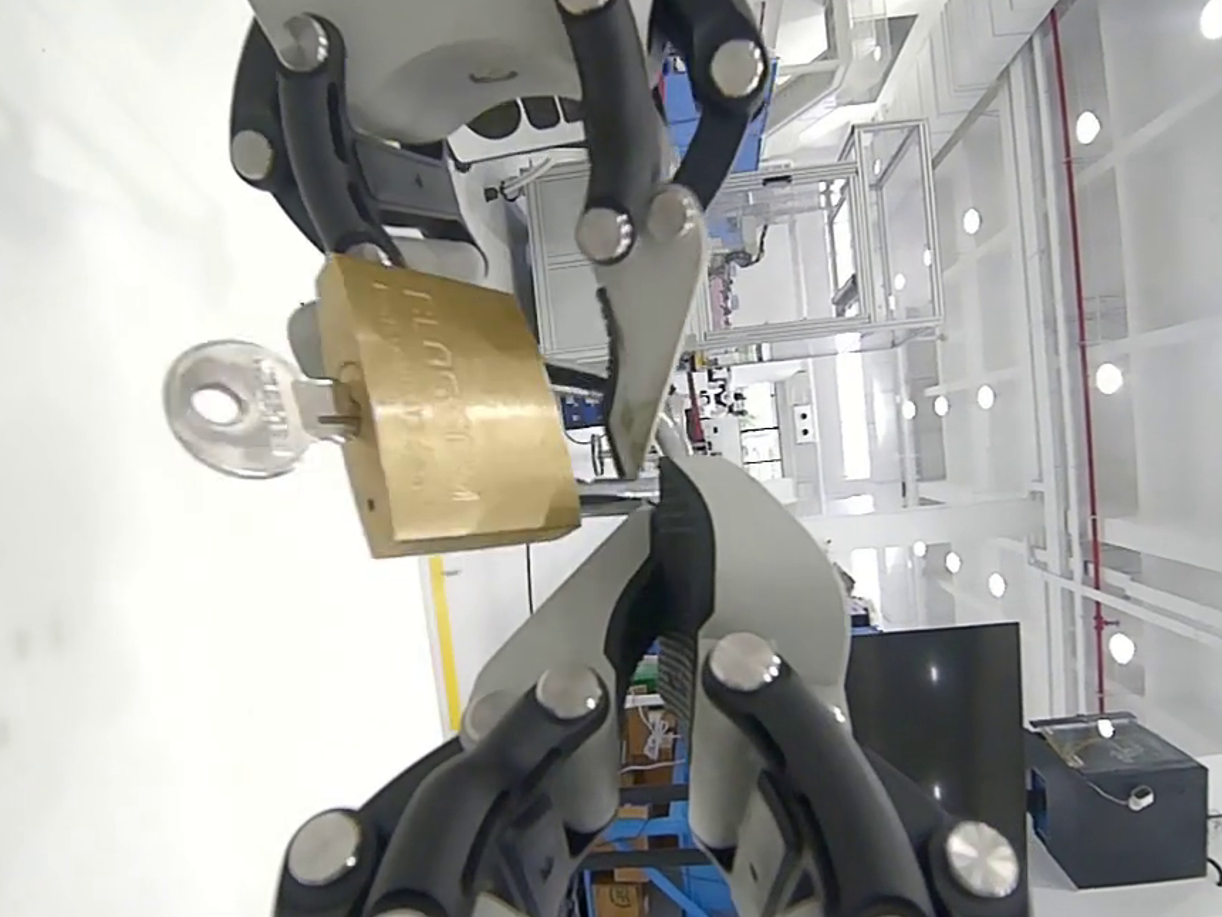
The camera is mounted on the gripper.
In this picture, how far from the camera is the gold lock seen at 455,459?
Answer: 4 inches
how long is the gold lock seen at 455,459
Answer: 2 inches
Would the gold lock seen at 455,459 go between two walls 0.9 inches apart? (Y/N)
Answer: N
